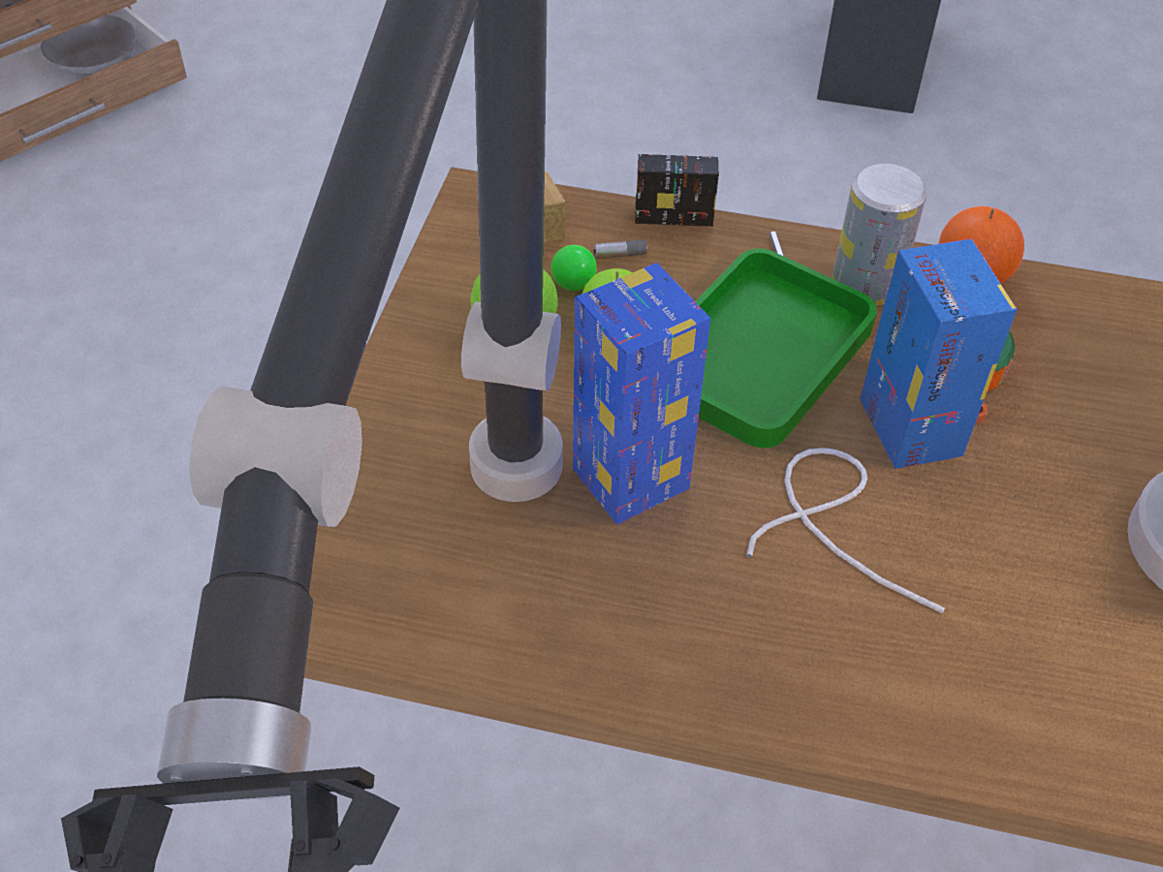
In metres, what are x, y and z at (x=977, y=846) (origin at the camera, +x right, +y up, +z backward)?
(0.500, -0.518, -1.669)

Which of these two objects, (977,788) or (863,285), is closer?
(977,788)

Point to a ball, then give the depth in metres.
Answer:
[573, 267], 1.221 metres

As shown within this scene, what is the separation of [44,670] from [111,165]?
111.0cm

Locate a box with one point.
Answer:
[637, 389]

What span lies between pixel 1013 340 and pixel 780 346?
0.669 feet

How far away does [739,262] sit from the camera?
124.6 centimetres

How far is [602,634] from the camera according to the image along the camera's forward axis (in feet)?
3.309

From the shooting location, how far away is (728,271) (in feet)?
4.057

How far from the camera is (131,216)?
2.428 metres

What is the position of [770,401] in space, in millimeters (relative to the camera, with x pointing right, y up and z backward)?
(166, 30, -1161)

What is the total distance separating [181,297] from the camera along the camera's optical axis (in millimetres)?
2291

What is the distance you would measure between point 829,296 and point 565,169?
1.374m

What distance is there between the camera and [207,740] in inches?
21.12

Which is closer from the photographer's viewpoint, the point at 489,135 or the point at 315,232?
the point at 315,232

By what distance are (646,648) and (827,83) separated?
1918 millimetres

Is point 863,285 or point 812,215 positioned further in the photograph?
point 812,215

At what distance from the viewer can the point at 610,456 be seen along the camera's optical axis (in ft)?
3.371

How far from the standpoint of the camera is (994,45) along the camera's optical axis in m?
2.826
